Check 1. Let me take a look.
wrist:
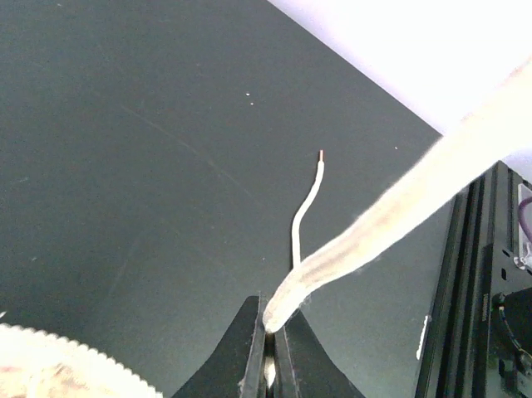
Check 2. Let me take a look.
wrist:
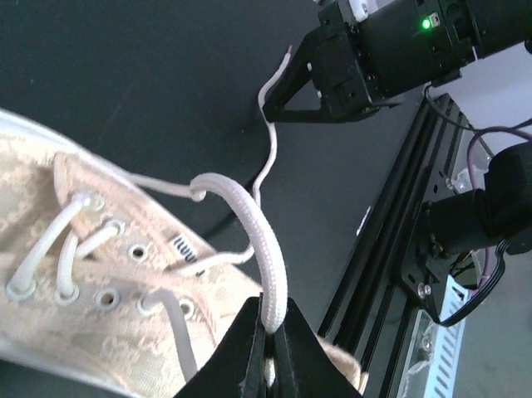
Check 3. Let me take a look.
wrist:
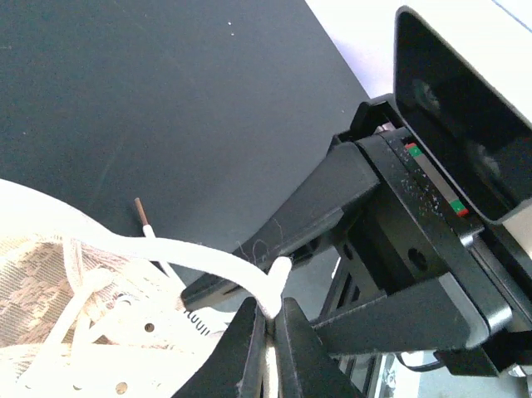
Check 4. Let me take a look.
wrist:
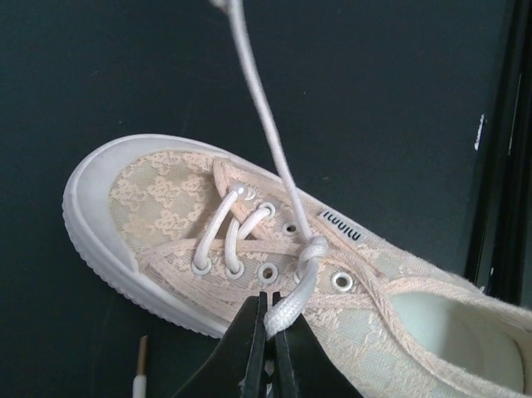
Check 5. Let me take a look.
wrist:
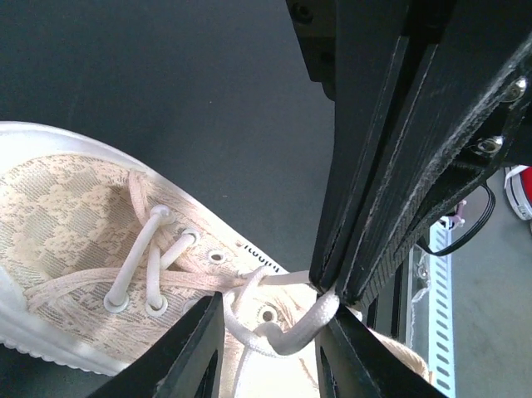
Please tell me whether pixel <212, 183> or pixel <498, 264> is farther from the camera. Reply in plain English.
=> The farther one is pixel <498, 264>.
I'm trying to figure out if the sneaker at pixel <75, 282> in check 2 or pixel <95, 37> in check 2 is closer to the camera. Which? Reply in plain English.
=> It's the sneaker at pixel <75, 282> in check 2.
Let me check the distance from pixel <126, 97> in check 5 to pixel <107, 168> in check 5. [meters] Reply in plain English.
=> They're about 0.095 metres apart.
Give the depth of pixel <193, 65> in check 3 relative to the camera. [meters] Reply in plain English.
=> Approximately 0.294 metres.
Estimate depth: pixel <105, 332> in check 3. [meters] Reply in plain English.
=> The depth is 0.135 metres.
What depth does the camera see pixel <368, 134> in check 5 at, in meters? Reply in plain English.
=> Depth: 0.074 metres.
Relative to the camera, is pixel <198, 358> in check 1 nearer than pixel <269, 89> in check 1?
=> yep
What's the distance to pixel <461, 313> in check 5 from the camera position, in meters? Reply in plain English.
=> Roughly 0.348 metres.
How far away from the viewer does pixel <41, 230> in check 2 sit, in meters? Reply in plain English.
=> Around 0.142 metres.
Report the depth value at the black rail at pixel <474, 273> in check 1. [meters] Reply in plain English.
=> Looks like 0.333 metres.
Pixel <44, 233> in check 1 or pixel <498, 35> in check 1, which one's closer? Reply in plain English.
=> It's pixel <44, 233> in check 1.
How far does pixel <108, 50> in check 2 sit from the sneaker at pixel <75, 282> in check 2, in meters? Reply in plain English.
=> I'd say 0.175 metres.
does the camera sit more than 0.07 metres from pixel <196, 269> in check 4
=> yep
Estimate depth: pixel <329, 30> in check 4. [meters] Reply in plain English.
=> Roughly 0.310 metres from the viewpoint.
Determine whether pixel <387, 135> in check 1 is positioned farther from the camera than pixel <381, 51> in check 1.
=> nope
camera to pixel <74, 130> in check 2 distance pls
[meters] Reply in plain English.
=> Its depth is about 0.199 metres.
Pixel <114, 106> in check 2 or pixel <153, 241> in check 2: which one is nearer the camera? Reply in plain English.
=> It's pixel <153, 241> in check 2.
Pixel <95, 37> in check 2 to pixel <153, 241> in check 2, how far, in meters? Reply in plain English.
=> Around 0.166 metres, point to point.
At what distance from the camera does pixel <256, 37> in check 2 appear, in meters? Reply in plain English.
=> 0.327 metres from the camera.
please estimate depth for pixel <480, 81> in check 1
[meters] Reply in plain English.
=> Depth: 0.466 metres.
